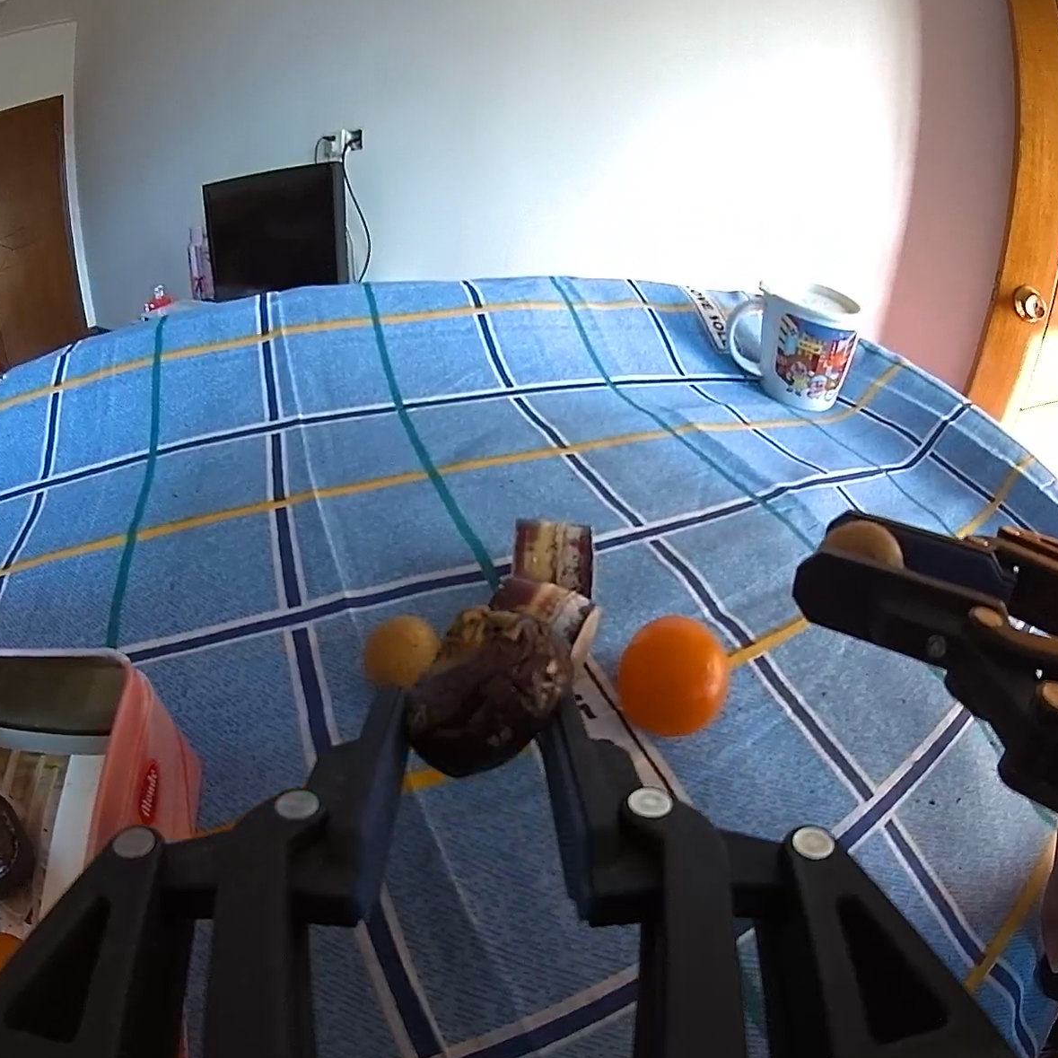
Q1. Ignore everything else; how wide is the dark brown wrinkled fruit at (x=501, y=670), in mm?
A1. 25 millimetres

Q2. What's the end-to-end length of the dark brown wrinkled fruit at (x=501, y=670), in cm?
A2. 3.6 centimetres

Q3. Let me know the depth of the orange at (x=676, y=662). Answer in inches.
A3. 5.9 inches

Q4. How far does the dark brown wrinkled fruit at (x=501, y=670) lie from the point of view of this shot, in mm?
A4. 102 millimetres

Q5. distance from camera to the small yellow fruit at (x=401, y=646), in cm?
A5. 16.4 centimetres

